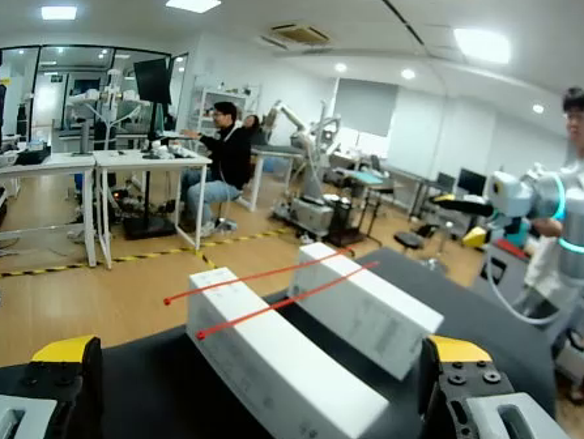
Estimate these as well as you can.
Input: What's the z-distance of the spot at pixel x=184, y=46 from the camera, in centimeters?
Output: 418.5 centimeters.
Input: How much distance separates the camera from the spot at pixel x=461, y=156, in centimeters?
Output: 420.5 centimeters.
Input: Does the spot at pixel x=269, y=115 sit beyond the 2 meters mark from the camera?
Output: Yes.
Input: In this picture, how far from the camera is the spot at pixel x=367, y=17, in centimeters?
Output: 247.2 centimeters.
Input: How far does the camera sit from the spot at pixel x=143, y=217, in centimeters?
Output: 229.1 centimeters.
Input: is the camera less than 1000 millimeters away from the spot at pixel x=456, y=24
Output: No.
